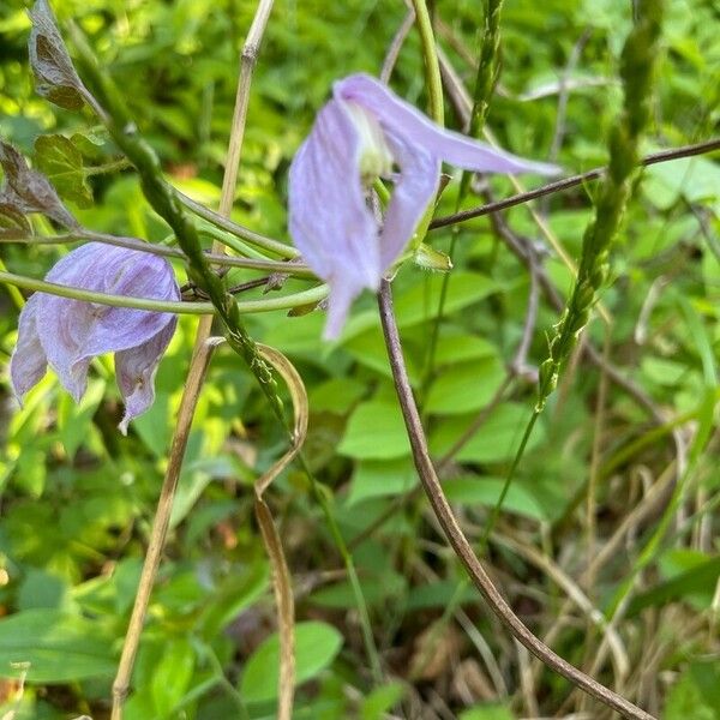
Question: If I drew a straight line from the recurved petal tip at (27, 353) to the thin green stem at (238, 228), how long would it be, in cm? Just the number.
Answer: 3.9

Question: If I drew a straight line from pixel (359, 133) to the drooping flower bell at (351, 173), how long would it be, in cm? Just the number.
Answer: 0.6

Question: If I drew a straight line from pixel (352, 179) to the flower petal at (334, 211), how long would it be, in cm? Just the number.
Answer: 0.5

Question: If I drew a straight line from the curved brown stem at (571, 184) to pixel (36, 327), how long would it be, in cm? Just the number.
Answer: 8.7

